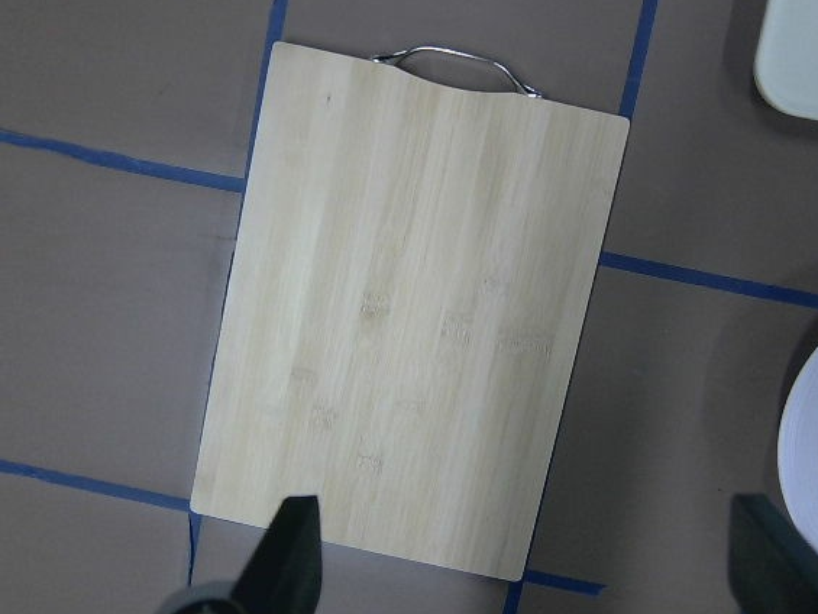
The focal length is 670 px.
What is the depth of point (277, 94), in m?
0.447
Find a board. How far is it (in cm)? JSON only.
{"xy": [423, 230], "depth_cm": 45.3}
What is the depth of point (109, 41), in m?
0.454
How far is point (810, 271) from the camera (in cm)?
46.1
